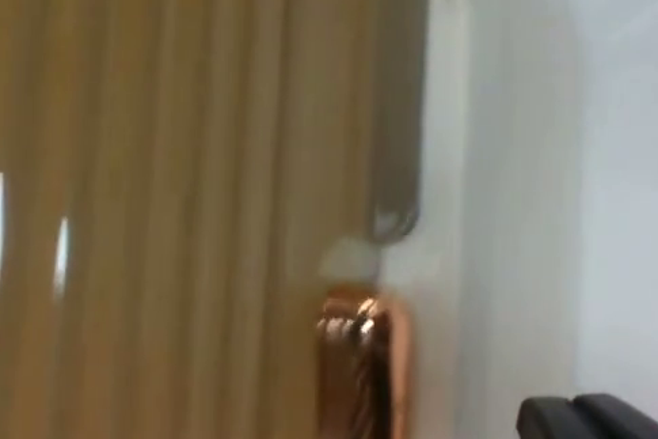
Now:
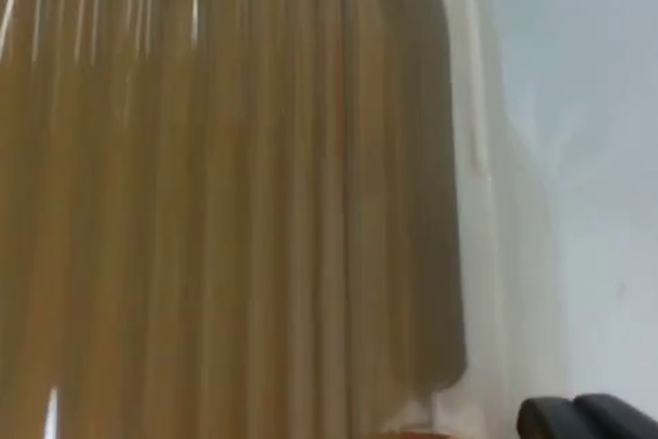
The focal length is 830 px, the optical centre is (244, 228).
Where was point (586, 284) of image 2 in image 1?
[503, 83]
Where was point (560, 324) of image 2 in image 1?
[478, 124]
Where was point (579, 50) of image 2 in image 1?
out of view
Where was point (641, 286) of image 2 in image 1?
[552, 76]
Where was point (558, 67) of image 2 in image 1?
out of view
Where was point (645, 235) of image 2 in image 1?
[555, 27]
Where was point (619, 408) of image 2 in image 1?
on the gripper
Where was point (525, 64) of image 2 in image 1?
out of view
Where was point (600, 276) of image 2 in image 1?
[515, 73]
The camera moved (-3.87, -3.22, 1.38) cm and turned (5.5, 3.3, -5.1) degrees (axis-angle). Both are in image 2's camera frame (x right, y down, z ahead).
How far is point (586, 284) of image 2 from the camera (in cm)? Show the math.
In image 1: (503, 83)
Lens distortion: small
Without the rotation = (503, 83) rotated by (-5.5, -3.3, 5.1) degrees = (457, 186)
Parallax in x = 457 - 586 = -129 px
Pixels from centre = 457 - 244 = 213 px
Depth = (focal length * move right - pixels from centre * move ahead) / parallax = (830 * (-3.87) - 213 * 1.38) / (-129) = (-3212.1 - 293.94) / (-129) = -3506.04 / (-129) = 27.2 cm
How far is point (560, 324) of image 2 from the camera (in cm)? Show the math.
In image 1: (478, 124)
Lens distortion: small
Without the rotation = (478, 124) rotated by (-5.5, -3.3, 5.1) degrees = (431, 224)
Parallax in x = 431 - 560 = -129 px
Pixels from centre = 431 - 244 = 187 px
Depth = (focal length * move right - pixels from centre * move ahead) / parallax = (830 * (-3.87) - 187 * 1.38) / (-129) = (-3212.1 - 258.06) / (-129) = -3470.16 / (-129) = 26.9 cm
